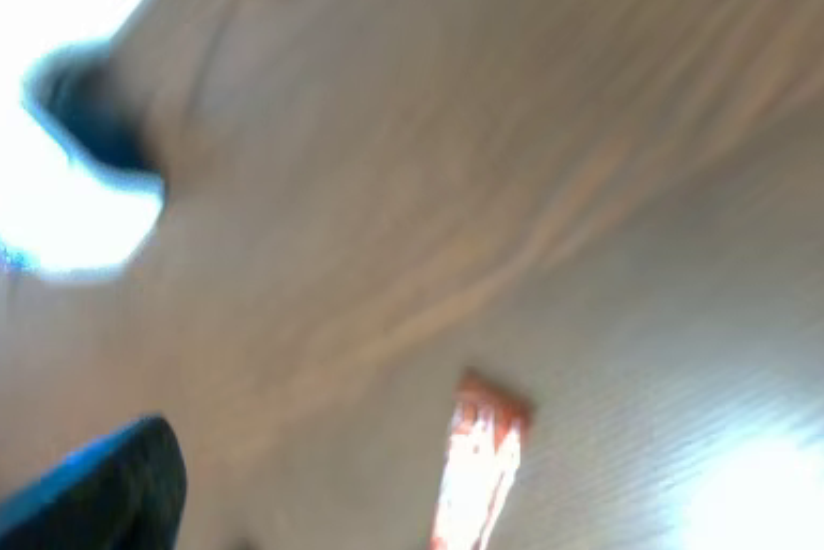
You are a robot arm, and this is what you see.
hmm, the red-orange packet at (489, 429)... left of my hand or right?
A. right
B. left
B
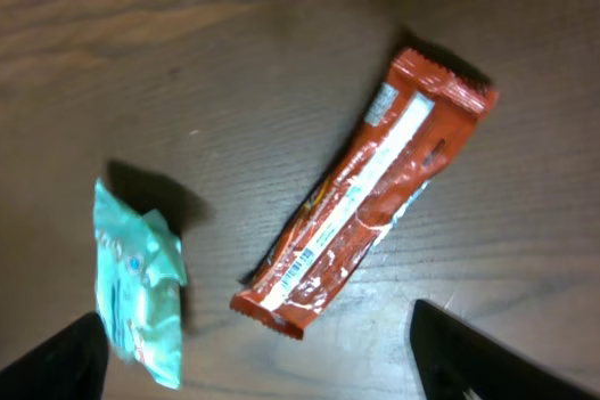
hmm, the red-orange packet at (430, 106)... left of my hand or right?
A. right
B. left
A
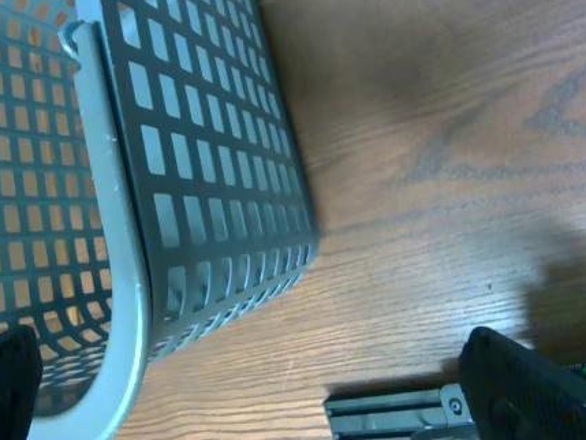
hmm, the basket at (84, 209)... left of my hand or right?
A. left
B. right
A
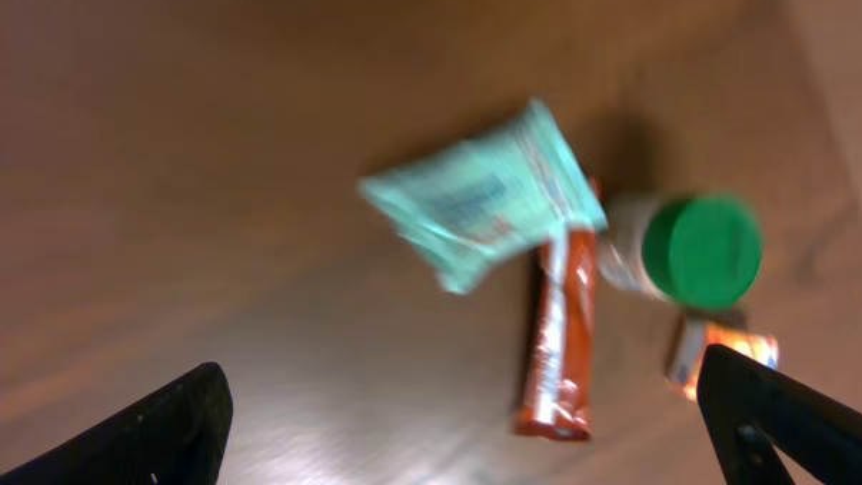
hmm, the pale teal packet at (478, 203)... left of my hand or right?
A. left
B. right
B
